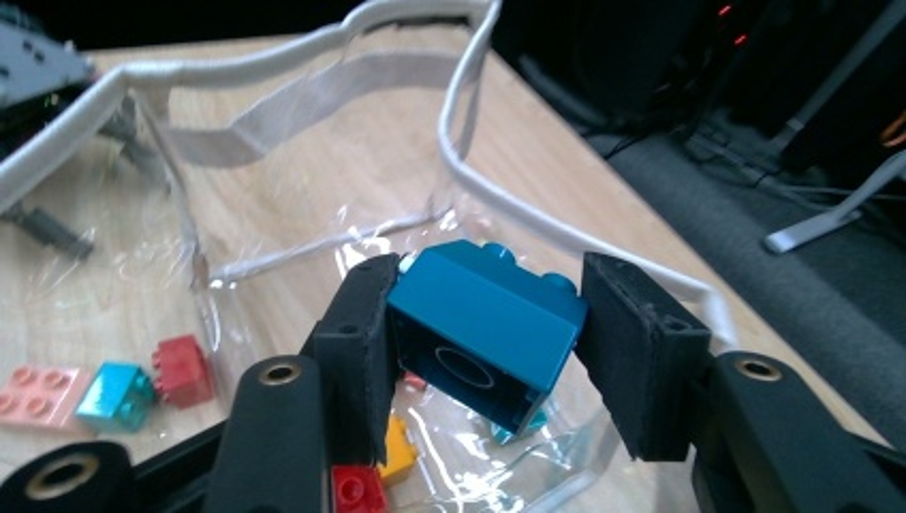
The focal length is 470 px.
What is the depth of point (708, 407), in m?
0.066
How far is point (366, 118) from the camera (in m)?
0.487
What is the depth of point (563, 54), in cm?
166.3
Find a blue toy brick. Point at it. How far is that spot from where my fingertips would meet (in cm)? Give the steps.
Where the fingertips would meet: at (489, 284), depth: about 11.2 cm
Blue toy brick: at (118, 400), depth: about 24.7 cm
Ahead = object depth - fingertip depth = 24.7 - 11.2 = 13.5 cm
Right of the fingertips: about -18.8 cm
Down from the fingertips: about 7.1 cm
Distance = sqrt(ahead^2 + right^2 + down^2) = sqrt(13.5^2 + (-18.8)^2 + 7.1^2) = 24.2 cm
